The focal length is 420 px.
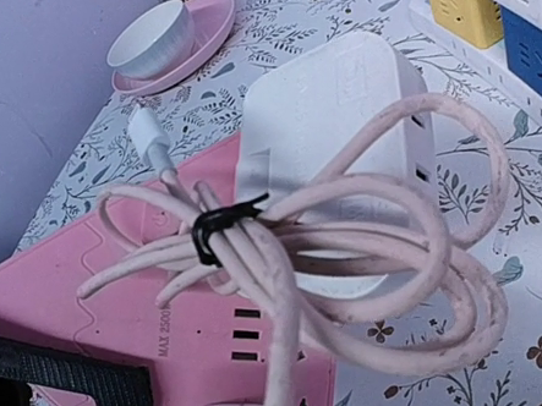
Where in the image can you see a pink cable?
[351, 258]

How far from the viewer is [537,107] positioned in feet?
0.74

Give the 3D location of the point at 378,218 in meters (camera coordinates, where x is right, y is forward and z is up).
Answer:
(0.027, 0.102, -0.004)

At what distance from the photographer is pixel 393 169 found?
0.10m

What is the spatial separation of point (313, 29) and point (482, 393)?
0.37 m

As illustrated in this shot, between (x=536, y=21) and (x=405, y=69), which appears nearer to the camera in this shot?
(x=405, y=69)

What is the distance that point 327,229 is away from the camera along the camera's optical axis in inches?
3.58

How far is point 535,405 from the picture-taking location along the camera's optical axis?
0.16 metres

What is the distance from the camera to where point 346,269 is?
0.09 metres

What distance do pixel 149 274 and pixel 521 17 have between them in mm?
222

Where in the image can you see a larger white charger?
[326,122]

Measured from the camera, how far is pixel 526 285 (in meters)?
0.20

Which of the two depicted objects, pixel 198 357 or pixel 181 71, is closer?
pixel 198 357

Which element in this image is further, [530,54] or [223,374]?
[530,54]

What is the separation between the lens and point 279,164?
0.395 ft

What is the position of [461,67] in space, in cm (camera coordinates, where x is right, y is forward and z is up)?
(15.3, 29.7, 10.7)

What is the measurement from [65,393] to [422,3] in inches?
14.38

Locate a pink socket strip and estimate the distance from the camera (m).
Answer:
[114, 307], 0.110 m

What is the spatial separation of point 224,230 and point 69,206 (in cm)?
43.4

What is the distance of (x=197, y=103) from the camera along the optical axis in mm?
439
